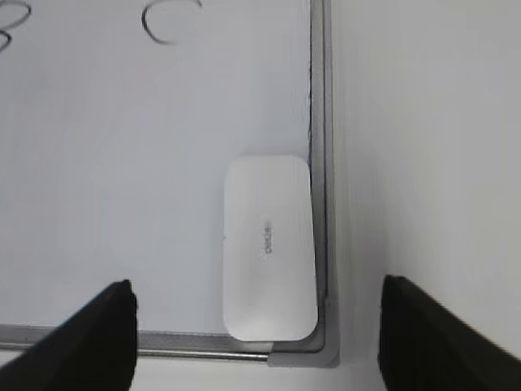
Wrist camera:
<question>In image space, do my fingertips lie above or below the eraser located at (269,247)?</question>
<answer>below</answer>
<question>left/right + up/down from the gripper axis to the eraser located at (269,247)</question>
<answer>1.3 cm to the right and 8.5 cm down</answer>
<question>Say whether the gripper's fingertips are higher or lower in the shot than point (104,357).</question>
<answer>higher</answer>
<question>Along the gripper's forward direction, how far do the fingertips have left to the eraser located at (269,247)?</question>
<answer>approx. 19.0 cm</answer>
